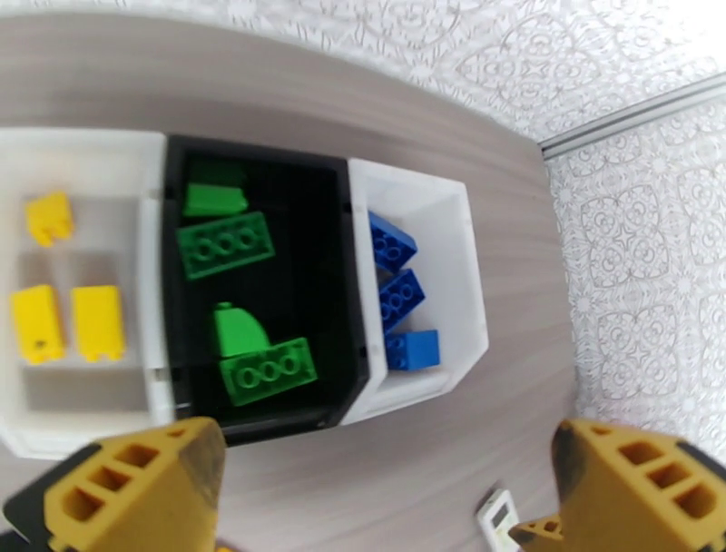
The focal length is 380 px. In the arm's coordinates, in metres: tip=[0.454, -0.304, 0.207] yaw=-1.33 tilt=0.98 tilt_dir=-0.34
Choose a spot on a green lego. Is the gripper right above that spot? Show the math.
Green lego: pixel (260, 374)
Spot straight below the gripper: (208, 395)
Offset right in the picture ≈ 0.031 m
Offset up in the picture ≈ 0.018 m
Picture right, in the arm's axes = (cos(yaw), sin(yaw)) = (cos(-1.33), sin(-1.33)) = (0.238, -0.971)
Picture up, in the arm's axes = (-sin(yaw), cos(yaw)) = (0.971, 0.238)
Move = offset right × picture right + offset up × picture up = 0.031 × (0.238, -0.971) + 0.018 × (0.971, 0.238) = (0.025, -0.026) m
New position = tip + move = (0.454, -0.304) + (0.025, -0.026) = (0.479, -0.330) m
Distance to move = √(0.025² + (-0.026)²) = 0.036 m
Lined up (within 0.02 m)? 0.036 ≥ 0.02, so no
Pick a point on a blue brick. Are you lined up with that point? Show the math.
Blue brick: pixel (402, 294)
Spot straight below the gripper: (208, 395)
Offset right in the picture ≈ 0.152 m
Offset up in the picture ≈ 0.088 m
Picture right, in the arm's axes = (cos(yaw), sin(yaw)) = (cos(-1.33), sin(-1.33)) = (0.238, -0.971)
Picture up, in the arm's axes = (-sin(yaw), cos(yaw)) = (0.971, 0.238)
Move = offset right × picture right + offset up × picture up = 0.152 × (0.238, -0.971) + 0.088 × (0.971, 0.238) = (0.122, -0.127) m
New position = tip + move = (0.454, -0.304) + (0.122, -0.127) = (0.576, -0.431) m
Distance to move = √(0.122² + (-0.127)²) = 0.176 m
Lined up (within 0.02 m)? 0.176 ≥ 0.02, so no
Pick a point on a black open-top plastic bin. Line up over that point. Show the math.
Black open-top plastic bin: pixel (300, 291)
Spot straight below the gripper: (208, 395)
Offset right in the picture ≈ 0.062 m
Offset up in the picture ≈ 0.080 m
Picture right, in the arm's axes = (cos(yaw), sin(yaw)) = (cos(-1.33), sin(-1.33)) = (0.238, -0.971)
Picture up, in the arm's axes = (-sin(yaw), cos(yaw)) = (0.971, 0.238)
Move = offset right × picture right + offset up × picture up = 0.062 × (0.238, -0.971) + 0.080 × (0.971, 0.238) = (0.092, -0.041) m
New position = tip + move = (0.454, -0.304) + (0.092, -0.041) = (0.546, -0.345) m
Distance to move = √(0.092² + (-0.041)²) = 0.101 m
Lined up already (within 0.02 m)? 0.101 ≥ 0.02, so no
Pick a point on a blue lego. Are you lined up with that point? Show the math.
Blue lego: pixel (412, 349)
Spot straight below the gripper: (208, 395)
Offset right in the picture ≈ 0.155 m
Offset up in the picture ≈ 0.041 m
Picture right, in the arm's axes = (cos(yaw), sin(yaw)) = (cos(-1.33), sin(-1.33)) = (0.238, -0.971)
Picture up, in the arm's axes = (-sin(yaw), cos(yaw)) = (0.971, 0.238)
Move = offset right × picture right + offset up × picture up = 0.155 × (0.238, -0.971) + 0.041 × (0.971, 0.238) = (0.077, -0.141) m
New position = tip + move = (0.454, -0.304) + (0.077, -0.141) = (0.531, -0.445) m
Distance to move = √(0.077² + (-0.141)²) = 0.161 m
Lined up (within 0.02 m)? 0.161 ≥ 0.02, so no
